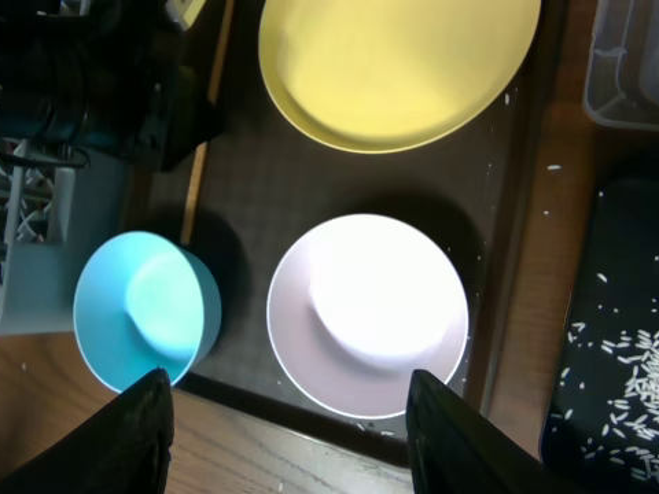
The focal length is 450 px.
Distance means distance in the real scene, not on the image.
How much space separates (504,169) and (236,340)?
0.223 meters

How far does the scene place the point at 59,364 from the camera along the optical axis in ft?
1.275

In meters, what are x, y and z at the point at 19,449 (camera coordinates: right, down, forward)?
(-0.298, 0.195, 0.398)

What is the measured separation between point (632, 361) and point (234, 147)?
0.296m

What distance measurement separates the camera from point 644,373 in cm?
26.6

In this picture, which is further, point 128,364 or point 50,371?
point 50,371

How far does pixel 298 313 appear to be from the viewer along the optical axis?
0.302 m

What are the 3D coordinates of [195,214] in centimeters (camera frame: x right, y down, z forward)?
(-11.0, -2.6, 35.5)

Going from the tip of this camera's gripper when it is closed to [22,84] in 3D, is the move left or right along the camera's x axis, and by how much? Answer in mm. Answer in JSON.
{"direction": "left", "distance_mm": 131}

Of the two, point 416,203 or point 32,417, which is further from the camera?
point 32,417

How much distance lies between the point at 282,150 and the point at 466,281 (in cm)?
16.2

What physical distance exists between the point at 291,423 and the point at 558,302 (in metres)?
0.193

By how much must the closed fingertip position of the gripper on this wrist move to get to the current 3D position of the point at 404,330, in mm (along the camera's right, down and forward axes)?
(58, 20, 205)

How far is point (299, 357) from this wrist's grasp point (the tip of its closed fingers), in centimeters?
20.2

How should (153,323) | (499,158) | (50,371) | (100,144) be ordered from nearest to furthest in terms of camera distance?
(100,144) → (499,158) → (153,323) → (50,371)

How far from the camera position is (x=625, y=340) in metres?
0.270

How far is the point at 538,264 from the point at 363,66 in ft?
0.581

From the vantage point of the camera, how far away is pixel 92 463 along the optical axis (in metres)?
0.059

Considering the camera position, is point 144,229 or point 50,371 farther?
point 50,371

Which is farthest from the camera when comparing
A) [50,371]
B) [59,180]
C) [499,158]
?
[50,371]

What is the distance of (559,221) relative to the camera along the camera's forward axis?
0.929 ft

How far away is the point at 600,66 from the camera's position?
28.1 centimetres

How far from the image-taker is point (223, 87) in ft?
1.165

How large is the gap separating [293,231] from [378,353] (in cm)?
10.6

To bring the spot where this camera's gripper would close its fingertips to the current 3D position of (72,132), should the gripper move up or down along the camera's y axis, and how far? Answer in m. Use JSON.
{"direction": "up", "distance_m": 0.096}

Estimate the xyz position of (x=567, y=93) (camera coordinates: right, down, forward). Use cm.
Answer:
(14.4, -9.4, 28.6)

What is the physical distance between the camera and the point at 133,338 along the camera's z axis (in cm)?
35.9
